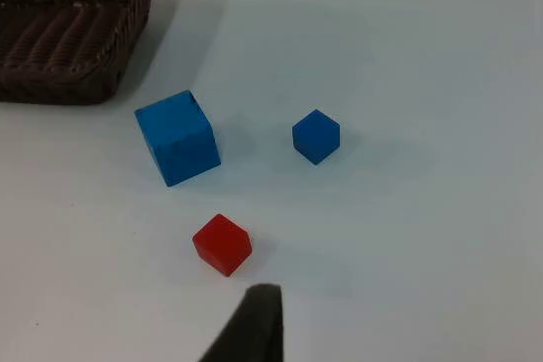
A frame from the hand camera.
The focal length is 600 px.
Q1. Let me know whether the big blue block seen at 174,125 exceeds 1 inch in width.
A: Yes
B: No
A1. A

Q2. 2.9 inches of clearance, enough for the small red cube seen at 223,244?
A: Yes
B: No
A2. A

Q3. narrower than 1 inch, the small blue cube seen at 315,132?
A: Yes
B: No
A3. B

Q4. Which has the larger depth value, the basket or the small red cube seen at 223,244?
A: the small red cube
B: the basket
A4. B

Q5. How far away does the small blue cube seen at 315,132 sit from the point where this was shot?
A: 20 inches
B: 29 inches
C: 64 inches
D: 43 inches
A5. A

